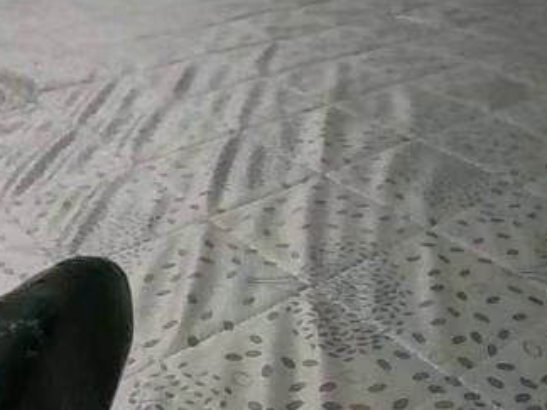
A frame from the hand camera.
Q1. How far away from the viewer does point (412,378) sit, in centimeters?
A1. 32.0 centimeters

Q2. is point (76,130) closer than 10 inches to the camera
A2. no

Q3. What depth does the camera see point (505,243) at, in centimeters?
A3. 42.1 centimeters

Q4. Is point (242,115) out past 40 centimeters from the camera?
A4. yes

